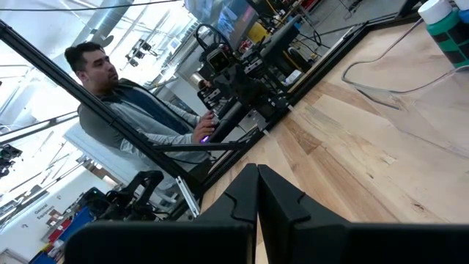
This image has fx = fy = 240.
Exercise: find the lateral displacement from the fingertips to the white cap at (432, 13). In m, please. 0.23 metres to the right
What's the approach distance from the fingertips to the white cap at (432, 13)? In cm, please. 23 centimetres
